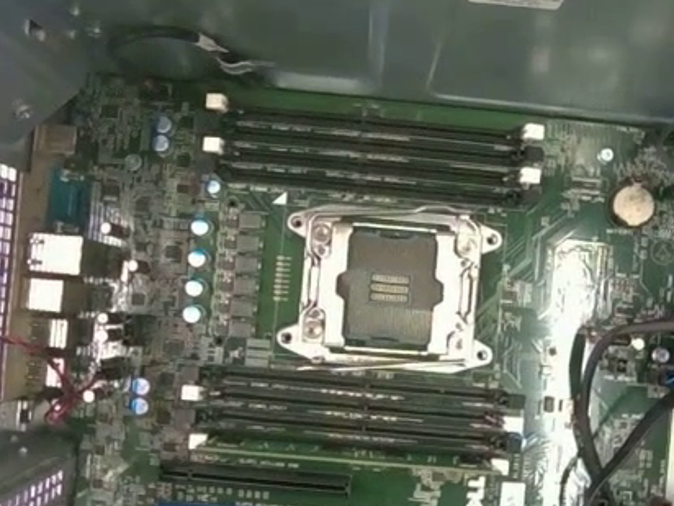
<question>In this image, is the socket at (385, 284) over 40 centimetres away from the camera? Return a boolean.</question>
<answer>False</answer>
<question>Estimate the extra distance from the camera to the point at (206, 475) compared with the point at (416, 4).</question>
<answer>~8.0 centimetres.</answer>
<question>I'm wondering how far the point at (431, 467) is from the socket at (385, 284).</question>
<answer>~9.1 centimetres.</answer>
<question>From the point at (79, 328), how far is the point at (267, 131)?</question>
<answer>~12.9 centimetres.</answer>
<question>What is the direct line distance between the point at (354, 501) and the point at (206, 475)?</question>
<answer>~7.1 centimetres.</answer>
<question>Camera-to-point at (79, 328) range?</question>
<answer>~31.1 centimetres.</answer>
